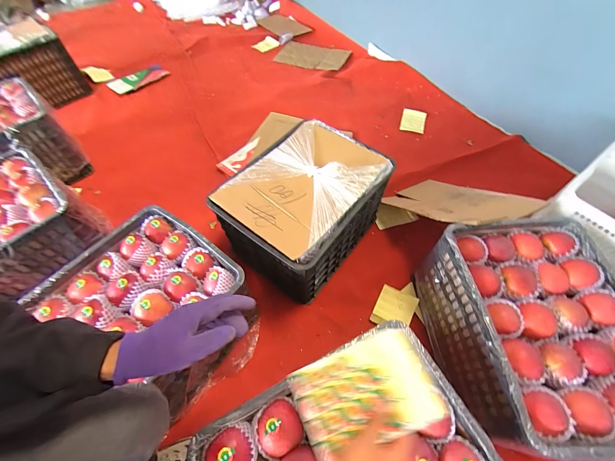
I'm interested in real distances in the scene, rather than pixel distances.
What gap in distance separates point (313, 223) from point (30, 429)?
595 mm

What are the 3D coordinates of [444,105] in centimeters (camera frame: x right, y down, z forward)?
(75.5, -68.7, 150.9)

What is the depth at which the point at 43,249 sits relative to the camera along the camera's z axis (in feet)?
2.605

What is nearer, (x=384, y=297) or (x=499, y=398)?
(x=499, y=398)

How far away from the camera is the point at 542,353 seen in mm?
602

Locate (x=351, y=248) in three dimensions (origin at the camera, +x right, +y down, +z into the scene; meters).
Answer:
(0.167, 0.069, 1.037)

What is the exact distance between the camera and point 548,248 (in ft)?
2.469

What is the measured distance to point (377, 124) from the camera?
4.717 feet

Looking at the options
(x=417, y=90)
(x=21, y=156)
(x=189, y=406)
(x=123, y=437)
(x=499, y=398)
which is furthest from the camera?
(x=417, y=90)

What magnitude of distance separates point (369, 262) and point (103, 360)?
2.741 ft

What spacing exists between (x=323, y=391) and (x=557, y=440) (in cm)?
50.4

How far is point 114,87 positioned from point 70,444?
1.775m

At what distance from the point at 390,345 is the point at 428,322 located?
58.8 centimetres

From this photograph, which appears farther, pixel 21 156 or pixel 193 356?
pixel 21 156

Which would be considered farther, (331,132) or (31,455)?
(331,132)

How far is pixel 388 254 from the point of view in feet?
3.388

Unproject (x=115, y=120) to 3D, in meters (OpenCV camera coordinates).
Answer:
(-0.955, -0.545, 1.365)

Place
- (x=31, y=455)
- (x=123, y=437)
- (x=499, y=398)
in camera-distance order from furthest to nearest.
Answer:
1. (x=499, y=398)
2. (x=123, y=437)
3. (x=31, y=455)

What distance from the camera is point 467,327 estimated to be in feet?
2.282

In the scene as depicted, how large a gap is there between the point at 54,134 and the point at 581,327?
1760mm

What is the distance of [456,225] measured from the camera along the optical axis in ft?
2.475

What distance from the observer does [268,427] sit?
506 millimetres

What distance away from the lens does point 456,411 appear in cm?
53.3
